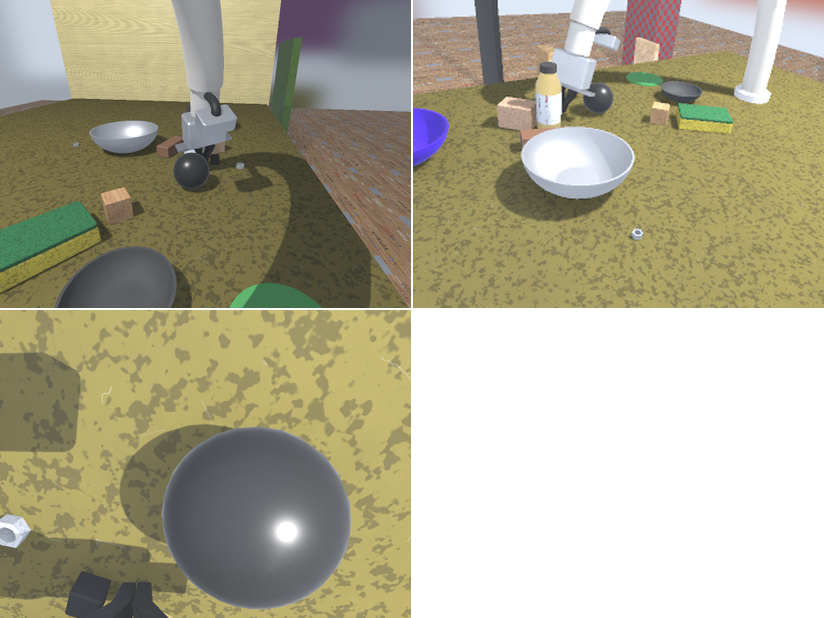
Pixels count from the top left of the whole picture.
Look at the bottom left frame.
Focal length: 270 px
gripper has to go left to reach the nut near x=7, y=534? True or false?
true
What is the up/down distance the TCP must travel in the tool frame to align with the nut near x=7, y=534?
Shift 3.1 cm up to line up.
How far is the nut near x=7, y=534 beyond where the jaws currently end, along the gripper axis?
Something like 1.1 cm.
